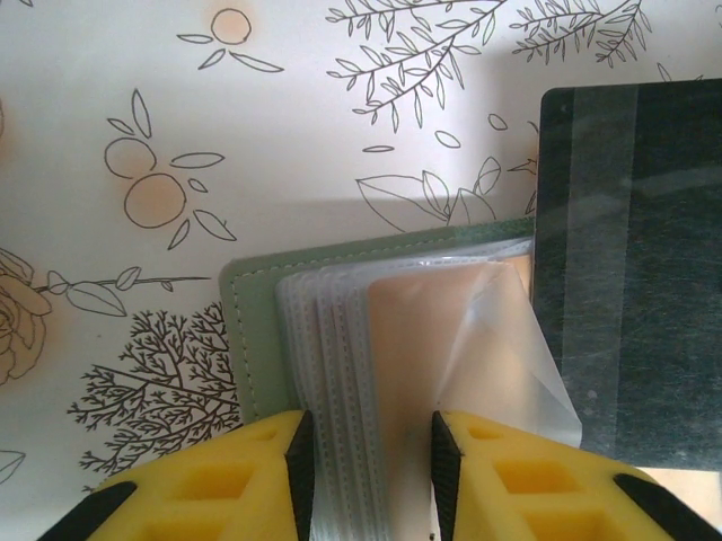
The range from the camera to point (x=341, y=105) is one hundred five millimetres.
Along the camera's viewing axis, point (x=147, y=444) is ninety-six millimetres out.
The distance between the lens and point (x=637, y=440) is one hundred two millimetres.
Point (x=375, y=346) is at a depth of eighty-eight millimetres.
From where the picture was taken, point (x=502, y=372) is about ninety-nine millimetres away.
